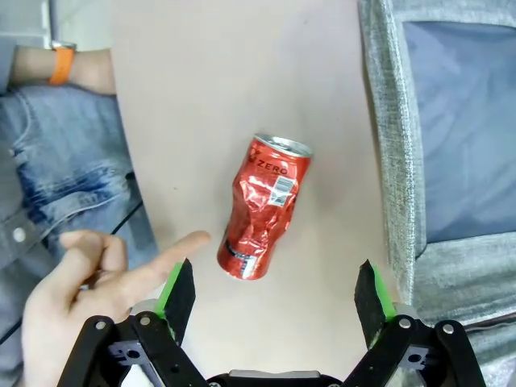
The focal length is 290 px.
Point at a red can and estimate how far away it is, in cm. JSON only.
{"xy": [268, 181], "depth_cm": 22.2}
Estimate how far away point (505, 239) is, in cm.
22.3
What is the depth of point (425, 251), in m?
0.246
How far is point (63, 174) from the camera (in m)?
0.275
